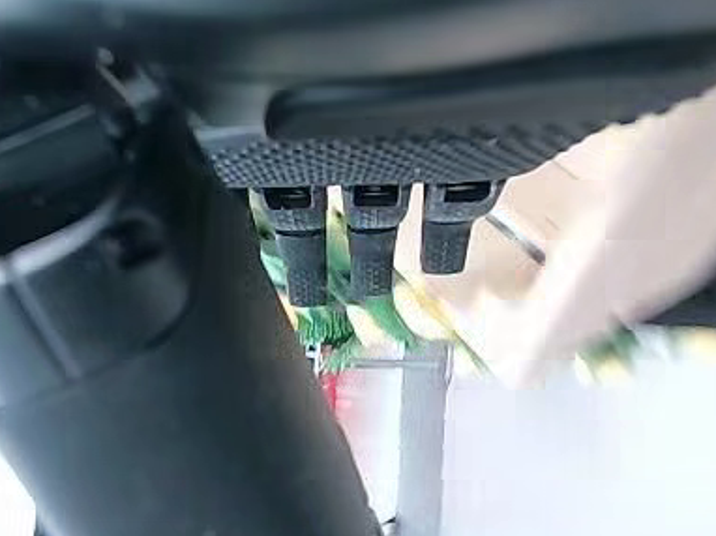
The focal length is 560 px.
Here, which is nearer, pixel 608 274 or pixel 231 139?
pixel 231 139

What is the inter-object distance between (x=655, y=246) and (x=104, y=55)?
18.5cm

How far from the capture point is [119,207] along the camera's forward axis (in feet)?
0.177

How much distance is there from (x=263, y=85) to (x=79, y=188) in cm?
2.1

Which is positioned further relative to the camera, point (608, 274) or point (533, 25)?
point (608, 274)

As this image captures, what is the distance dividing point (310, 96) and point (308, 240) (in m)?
0.086

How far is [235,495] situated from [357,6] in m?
0.054

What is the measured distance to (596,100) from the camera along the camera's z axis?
65 mm

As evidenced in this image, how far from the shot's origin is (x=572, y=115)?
0.067m

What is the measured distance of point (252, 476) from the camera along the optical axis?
0.067 meters

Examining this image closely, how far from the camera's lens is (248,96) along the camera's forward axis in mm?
61

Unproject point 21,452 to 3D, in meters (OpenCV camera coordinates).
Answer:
(-0.038, 0.020, 0.058)

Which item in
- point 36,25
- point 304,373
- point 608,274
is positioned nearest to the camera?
point 36,25

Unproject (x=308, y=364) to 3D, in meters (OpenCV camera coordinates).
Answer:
(-0.007, 0.014, 0.080)

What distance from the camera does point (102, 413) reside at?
0.057 metres

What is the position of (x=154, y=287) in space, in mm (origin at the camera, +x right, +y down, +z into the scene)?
(-21, 2, 56)

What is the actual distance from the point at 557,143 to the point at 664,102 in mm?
12

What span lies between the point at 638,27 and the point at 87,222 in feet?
0.182

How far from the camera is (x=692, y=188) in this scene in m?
0.178

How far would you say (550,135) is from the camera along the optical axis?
0.073 meters

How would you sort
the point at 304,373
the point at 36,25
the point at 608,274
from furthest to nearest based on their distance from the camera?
the point at 608,274 → the point at 304,373 → the point at 36,25

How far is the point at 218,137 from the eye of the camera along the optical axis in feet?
0.229

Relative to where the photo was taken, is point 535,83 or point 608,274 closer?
point 535,83
